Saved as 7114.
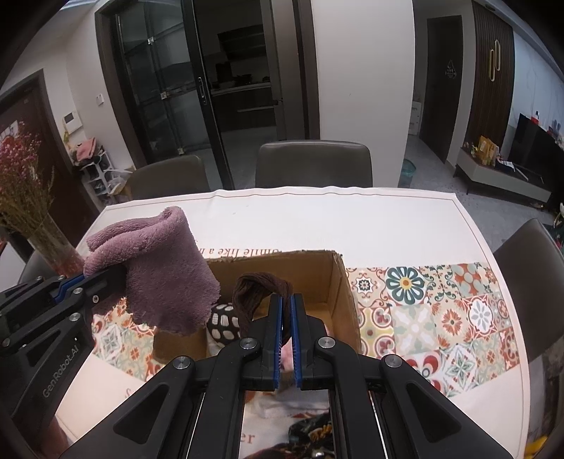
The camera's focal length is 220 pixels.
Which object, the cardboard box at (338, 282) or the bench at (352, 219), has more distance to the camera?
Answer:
the bench
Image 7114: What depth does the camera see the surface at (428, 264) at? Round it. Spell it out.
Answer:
sixteen inches
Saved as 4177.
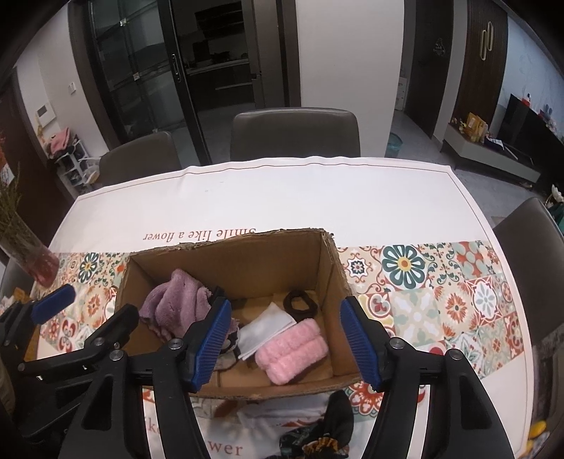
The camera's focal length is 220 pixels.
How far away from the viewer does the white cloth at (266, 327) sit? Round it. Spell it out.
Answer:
ten inches
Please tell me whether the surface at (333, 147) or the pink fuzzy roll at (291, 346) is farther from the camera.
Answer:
the surface at (333, 147)
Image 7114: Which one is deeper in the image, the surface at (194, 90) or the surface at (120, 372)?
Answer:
the surface at (194, 90)
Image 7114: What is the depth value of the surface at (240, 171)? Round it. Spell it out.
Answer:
eighty-seven inches
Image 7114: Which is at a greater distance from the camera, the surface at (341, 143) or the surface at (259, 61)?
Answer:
the surface at (259, 61)
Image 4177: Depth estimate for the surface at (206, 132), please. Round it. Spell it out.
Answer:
ninety-two inches
